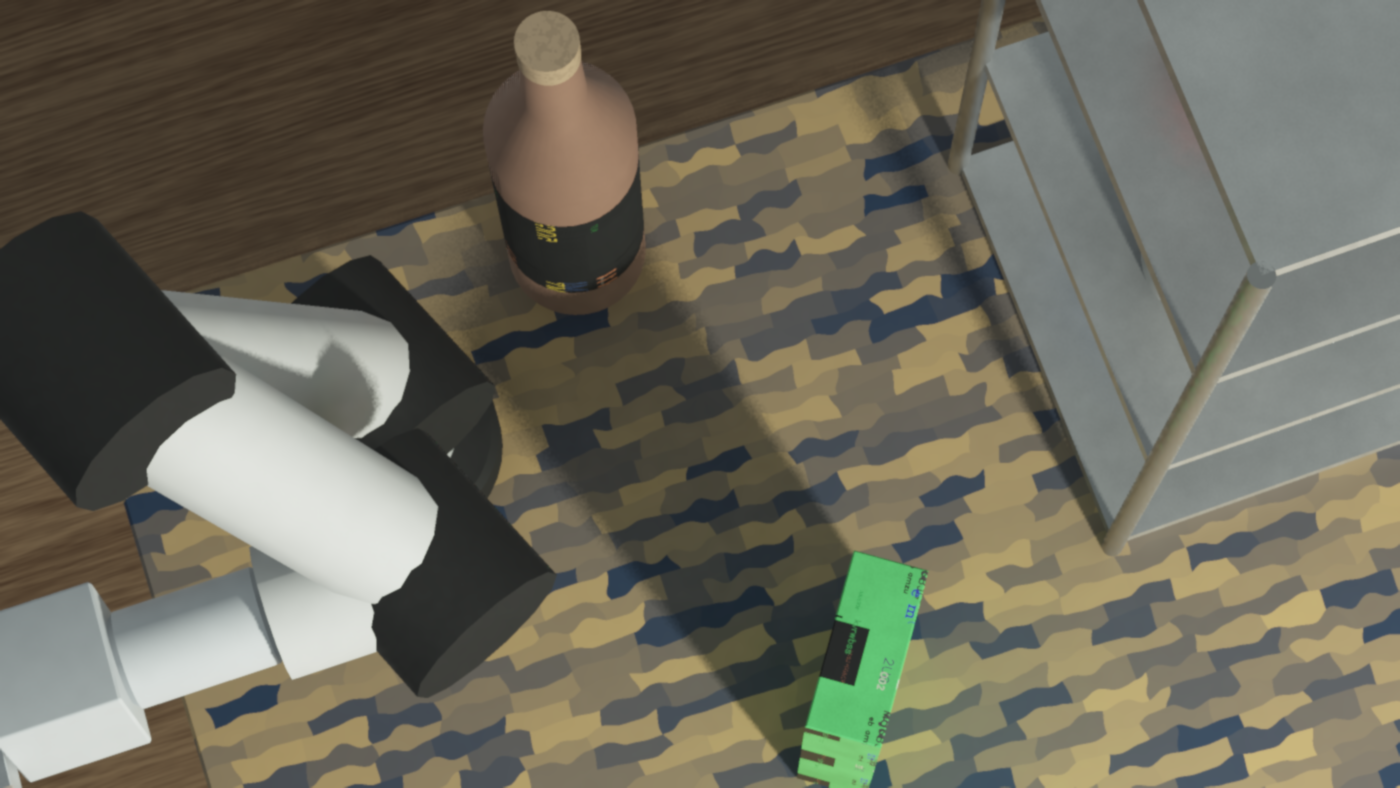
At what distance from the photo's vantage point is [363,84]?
2.476 m

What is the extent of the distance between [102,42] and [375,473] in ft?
4.187

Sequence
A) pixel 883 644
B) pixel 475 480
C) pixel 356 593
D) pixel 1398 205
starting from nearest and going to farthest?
pixel 1398 205, pixel 356 593, pixel 883 644, pixel 475 480

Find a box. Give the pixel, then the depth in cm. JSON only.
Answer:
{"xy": [860, 672], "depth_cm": 145.5}

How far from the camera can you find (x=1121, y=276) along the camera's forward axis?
59.38 inches

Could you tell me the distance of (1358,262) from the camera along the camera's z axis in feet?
4.420

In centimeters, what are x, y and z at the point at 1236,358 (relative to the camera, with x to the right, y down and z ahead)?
(23.5, -1.6, 133.6)

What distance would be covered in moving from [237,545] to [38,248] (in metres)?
0.466

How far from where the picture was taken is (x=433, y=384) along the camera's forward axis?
1.475m

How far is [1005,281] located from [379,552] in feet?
1.639

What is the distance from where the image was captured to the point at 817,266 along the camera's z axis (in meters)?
1.683

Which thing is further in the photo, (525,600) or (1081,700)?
(1081,700)

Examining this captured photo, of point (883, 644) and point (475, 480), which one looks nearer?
point (883, 644)

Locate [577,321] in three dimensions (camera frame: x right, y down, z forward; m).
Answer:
(-0.067, -0.040, 1.675)

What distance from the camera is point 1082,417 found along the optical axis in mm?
1649

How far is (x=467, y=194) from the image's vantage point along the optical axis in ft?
8.036

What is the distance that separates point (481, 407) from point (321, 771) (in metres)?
0.229

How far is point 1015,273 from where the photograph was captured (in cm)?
167.1
